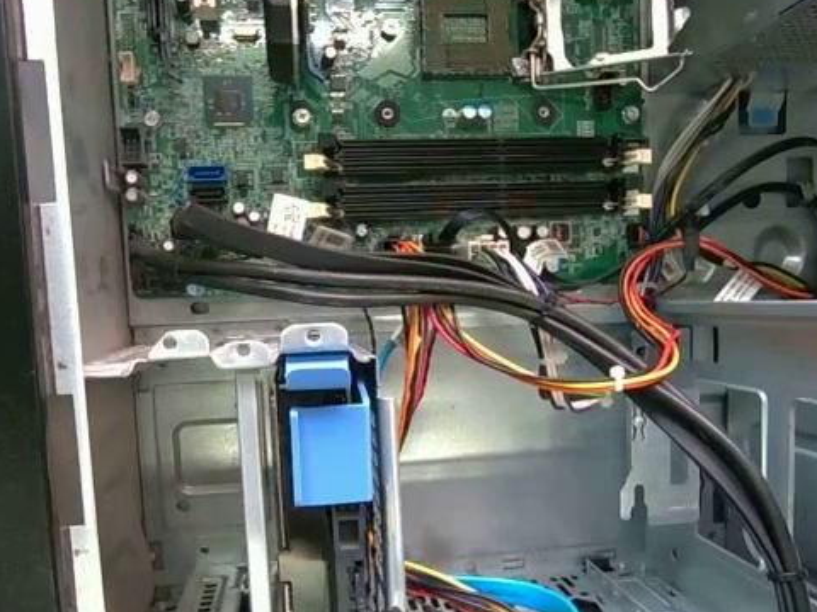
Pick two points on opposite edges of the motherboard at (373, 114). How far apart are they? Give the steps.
Physical size ≈ 24.4 cm
Edges: (116, 114), (640, 114)
Size in the image = 640 - 116 = 524 px
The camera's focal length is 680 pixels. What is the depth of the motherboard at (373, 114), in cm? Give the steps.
Depth = focal length · physical size / size in the image = 680 · 24.4 / 524 = 31.7 cm
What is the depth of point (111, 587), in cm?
24.7
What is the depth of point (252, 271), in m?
0.24
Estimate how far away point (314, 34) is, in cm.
30.4
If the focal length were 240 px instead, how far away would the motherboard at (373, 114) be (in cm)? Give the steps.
Depth = focal length · physical size / size in the image = 240 · 24.4 / 524 = 11.2 cm
